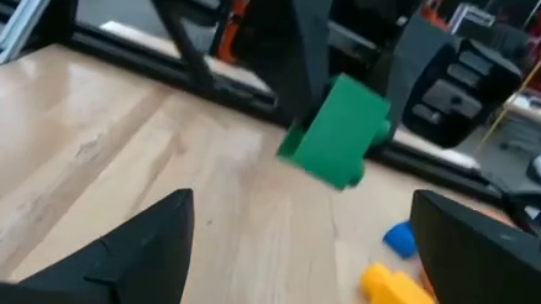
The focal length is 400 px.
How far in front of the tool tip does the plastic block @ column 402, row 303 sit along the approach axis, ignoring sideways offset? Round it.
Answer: 0.15 metres
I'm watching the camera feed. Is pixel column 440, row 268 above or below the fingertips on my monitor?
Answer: Below
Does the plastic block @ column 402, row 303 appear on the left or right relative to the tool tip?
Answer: Right
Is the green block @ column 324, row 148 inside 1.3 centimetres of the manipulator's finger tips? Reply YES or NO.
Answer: NO
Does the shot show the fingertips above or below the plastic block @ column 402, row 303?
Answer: Above
